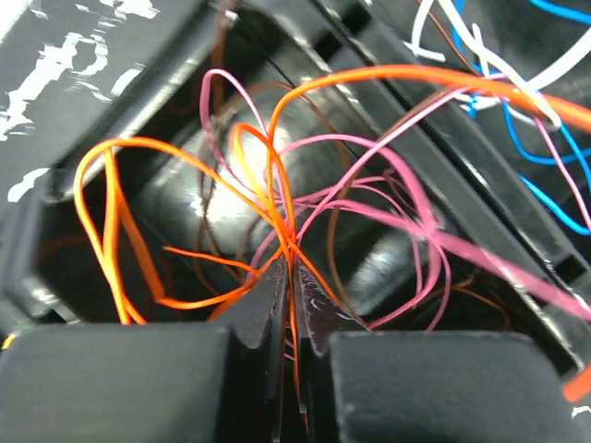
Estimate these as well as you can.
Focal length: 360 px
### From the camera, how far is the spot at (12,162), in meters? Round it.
Estimated at 0.18 m.

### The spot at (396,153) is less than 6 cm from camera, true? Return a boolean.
False

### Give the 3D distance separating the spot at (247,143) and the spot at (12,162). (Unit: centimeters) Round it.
12 cm or so.

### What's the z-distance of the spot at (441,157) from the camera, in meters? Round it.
0.09 m or so.

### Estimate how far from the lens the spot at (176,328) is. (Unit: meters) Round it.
Around 0.04 m.

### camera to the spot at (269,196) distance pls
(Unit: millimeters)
Estimated at 159 mm.

